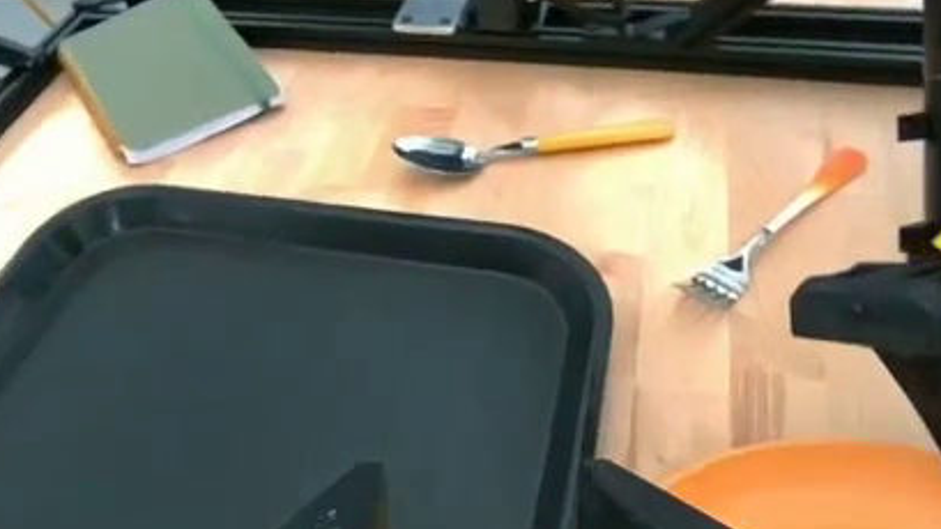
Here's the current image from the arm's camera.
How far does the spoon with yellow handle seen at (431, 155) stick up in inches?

About 0.7 in.

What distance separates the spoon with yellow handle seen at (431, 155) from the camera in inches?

About 19.0 in.

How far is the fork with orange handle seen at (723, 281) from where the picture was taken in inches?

About 16.2 in.

